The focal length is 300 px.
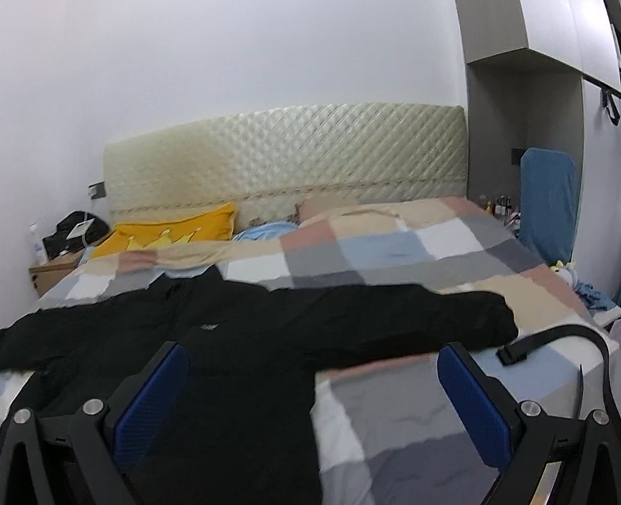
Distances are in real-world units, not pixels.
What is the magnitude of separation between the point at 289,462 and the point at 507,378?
38.7 cm

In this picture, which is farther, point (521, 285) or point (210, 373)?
point (521, 285)

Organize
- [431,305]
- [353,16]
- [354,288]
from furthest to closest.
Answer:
[353,16] → [354,288] → [431,305]

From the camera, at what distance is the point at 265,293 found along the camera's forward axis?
671 mm

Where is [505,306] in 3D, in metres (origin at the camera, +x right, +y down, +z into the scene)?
(0.401, 0.109, 0.509)

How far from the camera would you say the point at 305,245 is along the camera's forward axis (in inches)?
38.20

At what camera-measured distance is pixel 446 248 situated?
0.880 metres

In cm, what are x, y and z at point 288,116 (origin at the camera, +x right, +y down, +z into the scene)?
(-9.1, -57.1, 115.6)

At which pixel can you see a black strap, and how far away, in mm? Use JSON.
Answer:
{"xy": [549, 333], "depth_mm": 456}

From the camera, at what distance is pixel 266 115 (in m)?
1.155

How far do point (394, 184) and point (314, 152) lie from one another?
370mm

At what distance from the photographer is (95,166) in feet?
4.154

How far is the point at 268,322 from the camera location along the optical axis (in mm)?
568

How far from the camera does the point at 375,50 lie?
1.117m

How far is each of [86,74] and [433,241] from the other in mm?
1883

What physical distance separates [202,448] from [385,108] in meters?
1.280

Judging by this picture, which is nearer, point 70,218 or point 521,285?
point 521,285

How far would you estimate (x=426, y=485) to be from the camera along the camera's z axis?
26.3 cm

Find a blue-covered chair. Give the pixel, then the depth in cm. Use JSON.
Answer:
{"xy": [549, 200], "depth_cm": 84.4}
